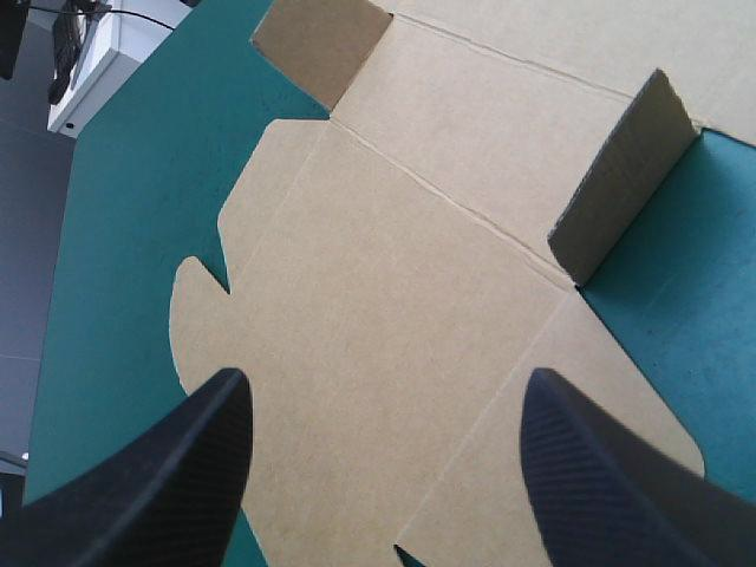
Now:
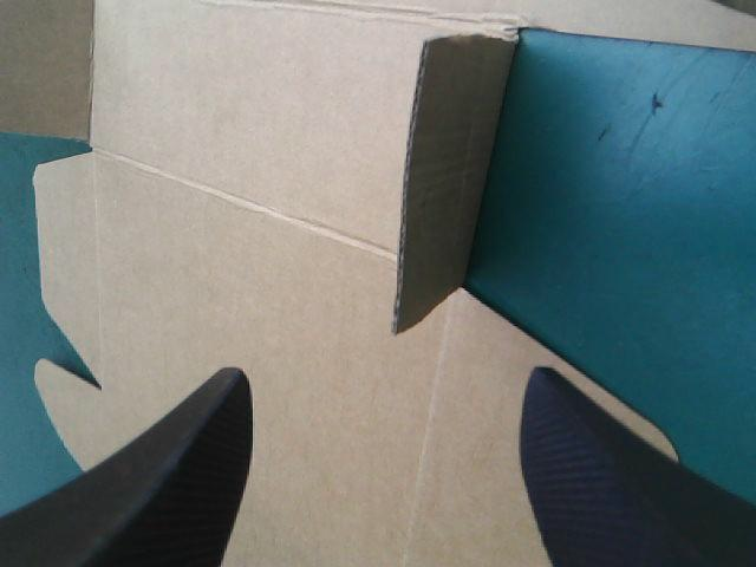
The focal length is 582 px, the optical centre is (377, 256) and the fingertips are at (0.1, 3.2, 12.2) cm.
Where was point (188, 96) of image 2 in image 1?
[425, 104]
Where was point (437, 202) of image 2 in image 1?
[603, 194]
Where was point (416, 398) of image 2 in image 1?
[498, 367]
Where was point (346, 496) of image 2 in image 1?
[398, 433]
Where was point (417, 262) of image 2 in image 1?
[566, 231]
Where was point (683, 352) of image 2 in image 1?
[742, 390]
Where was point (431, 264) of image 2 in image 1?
[576, 237]
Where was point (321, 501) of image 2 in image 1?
[373, 431]
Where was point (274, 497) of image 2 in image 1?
[331, 419]
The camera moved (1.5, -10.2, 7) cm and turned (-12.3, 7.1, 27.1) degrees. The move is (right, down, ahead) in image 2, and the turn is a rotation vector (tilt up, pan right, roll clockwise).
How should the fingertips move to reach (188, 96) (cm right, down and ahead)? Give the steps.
Same point in image 1: (425, 104)
Lens distortion: small
With the camera's turn undone = (425, 104) rotated by (12.3, -7.1, -27.1) degrees = (244, -25)
Disparity in y = -25 - 96 = -121 px
Pixels from centre = -25 - 256 = -281 px
Depth = (focal length · move down - pixels from centre · move ahead) / disparity = (582 · (-10.2) - (-281) · 7) / (-121) = (-5936.4 - (-1967)) / (-121) = -3969.4 / (-121) = 32.8 cm
Right of the camera ≈ -10.5 cm
Down from the camera ≈ -8.9 cm
Offset = (right, down, depth) - fingertips = (-10.5, -8.9, 32.8) - (0.1, 3.2, 12.2) = (-10.6, -12.1, 20.6) cm
Between the fingers? no
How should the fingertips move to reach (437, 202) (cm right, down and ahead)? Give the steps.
Same point in image 1: (603, 194)
Lens distortion: small
With the camera's turn undone = (603, 194) rotated by (12.3, -7.1, -27.1) degrees = (454, -13)
Disparity in y = -13 - 202 = -215 px
Pixels from centre = -13 - 256 = -269 px
Depth = (focal length · move down - pixels from centre · move ahead) / disparity = (582 · (-10.2) - (-269) · 7) / (-215) = (-5936.4 - (-1883)) / (-215) = -4053.4 / (-215) = 18.9 cm
Right of the camera = (x - centre x) · depth / focal length = (437 - 377) · 18.9 / 582 = 1.9 cm
Down from the camera = (y - centre y) · depth / focal length = (202 - 256) · 18.9 / 582 = -1.8 cm
Offset = (right, down, depth) - fingertips = (1.9, -1.8, 18.9) - (0.1, 3.2, 12.2) = (1.8, -5.0, 6.7) cm
Between the fingers? no
